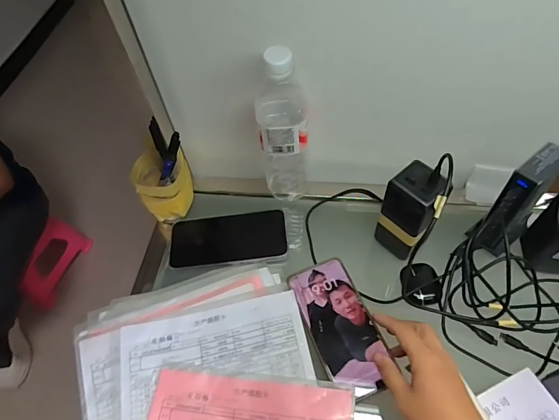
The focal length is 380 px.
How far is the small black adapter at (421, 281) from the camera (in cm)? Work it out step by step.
Opposite edges: (420, 262), (420, 304)
True size ≈ 5.2 cm
Apparent size = 304 - 262 = 42 px
Depth = focal length × true size / apparent size = 380 × 5.2 / 42 = 47.0 cm
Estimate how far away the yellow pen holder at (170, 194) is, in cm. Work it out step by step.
Opposite edges: (156, 151), (156, 219)
True size ≈ 9.9 cm
Apparent size = 219 - 151 = 68 px
Depth = focal length × true size / apparent size = 380 × 9.9 / 68 = 55.3 cm
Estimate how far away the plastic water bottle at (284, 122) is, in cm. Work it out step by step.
Opposite edges: (279, 45), (283, 200)
True size ≈ 20.3 cm
Apparent size = √((283 - 279)² + (200 - 45)²) = 155 px
Depth = focal length × true size / apparent size = 380 × 20.3 / 155 = 49.8 cm
